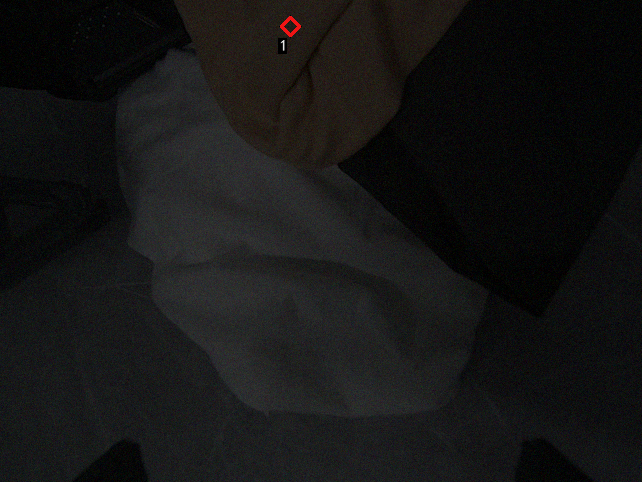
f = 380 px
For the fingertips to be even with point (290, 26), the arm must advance 3 inches.
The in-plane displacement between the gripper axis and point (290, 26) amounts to 0 inches to the left and 4 inches up.
